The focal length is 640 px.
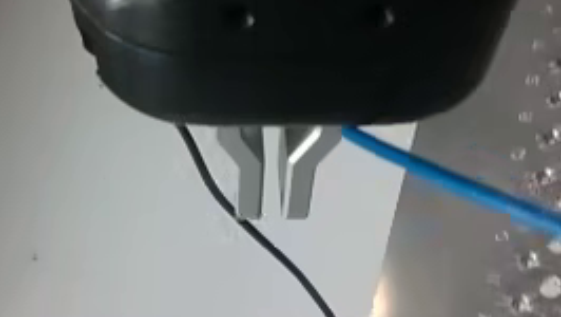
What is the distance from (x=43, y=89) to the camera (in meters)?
1.487

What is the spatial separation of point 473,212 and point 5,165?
1346 mm

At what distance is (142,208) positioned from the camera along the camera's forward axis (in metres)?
1.270

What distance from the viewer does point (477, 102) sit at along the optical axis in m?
0.332

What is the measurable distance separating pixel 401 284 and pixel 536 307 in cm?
5.8

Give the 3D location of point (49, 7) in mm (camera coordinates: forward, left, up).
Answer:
(1582, 579, 379)

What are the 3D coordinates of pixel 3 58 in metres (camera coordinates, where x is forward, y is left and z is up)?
(1.583, 0.702, 0.255)

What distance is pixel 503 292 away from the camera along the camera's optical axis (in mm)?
292

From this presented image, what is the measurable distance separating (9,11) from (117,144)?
581 mm

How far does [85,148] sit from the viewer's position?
1.373m

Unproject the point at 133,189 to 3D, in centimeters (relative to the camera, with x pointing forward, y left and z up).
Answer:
(129.2, 30.0, -6.2)

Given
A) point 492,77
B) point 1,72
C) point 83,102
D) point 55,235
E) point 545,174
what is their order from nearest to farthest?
point 545,174 < point 492,77 < point 55,235 < point 83,102 < point 1,72

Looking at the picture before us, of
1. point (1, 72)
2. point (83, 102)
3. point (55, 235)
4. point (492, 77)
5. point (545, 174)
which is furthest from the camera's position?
point (1, 72)

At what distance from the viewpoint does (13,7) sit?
5.368 feet

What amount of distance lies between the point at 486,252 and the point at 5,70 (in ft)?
4.936

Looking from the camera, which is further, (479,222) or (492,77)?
(492,77)

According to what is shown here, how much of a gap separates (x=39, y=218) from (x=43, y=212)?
0.054ft

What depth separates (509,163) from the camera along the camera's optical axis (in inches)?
12.37

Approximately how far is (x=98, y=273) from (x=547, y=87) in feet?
3.544

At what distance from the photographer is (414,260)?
0.311 m

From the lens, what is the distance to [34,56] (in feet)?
5.044

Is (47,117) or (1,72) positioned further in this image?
(1,72)

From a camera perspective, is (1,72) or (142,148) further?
(1,72)
